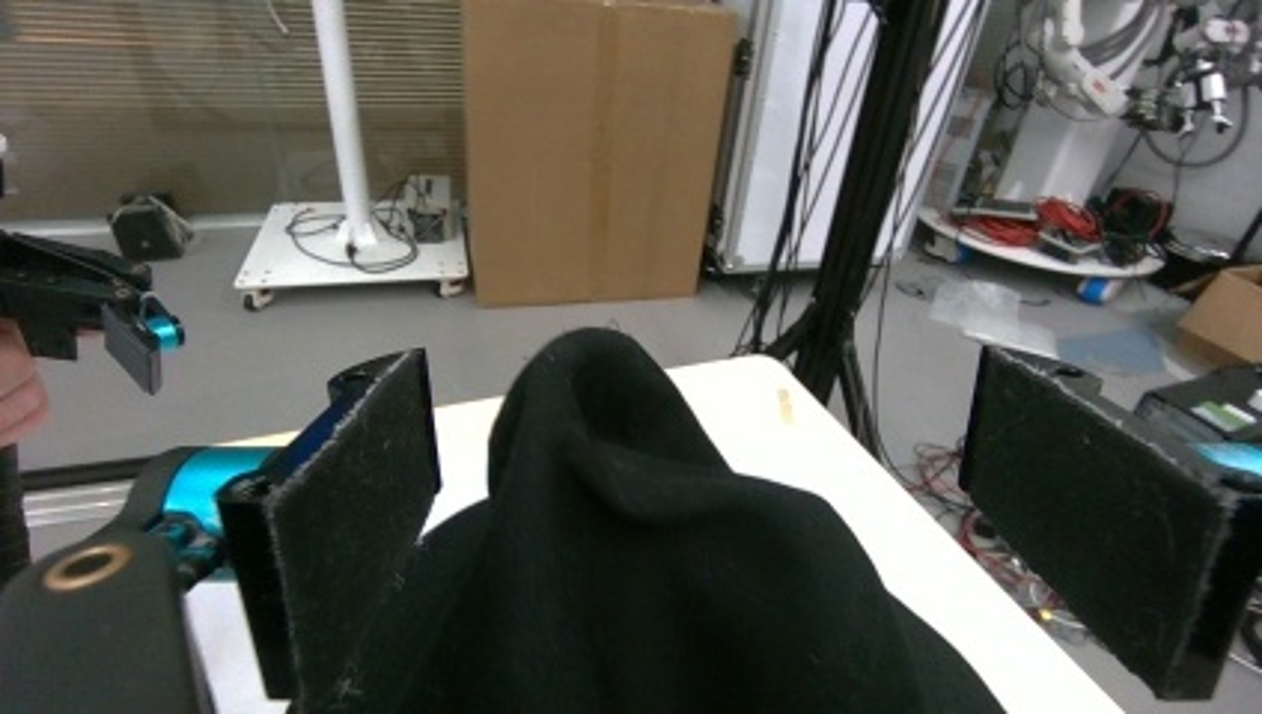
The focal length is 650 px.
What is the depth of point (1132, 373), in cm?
207.4
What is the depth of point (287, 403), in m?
1.594
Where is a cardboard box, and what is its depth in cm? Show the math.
Pixel: (596, 75)
Edges: (468, 153), (715, 153)
Span in the image = 715 - 468 = 247 px
Actual span ≈ 73.0 cm
Distance = focal length · actual span / span in the image = 650 · 73.0 / 247 = 192.1 cm
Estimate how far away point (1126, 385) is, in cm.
200.2
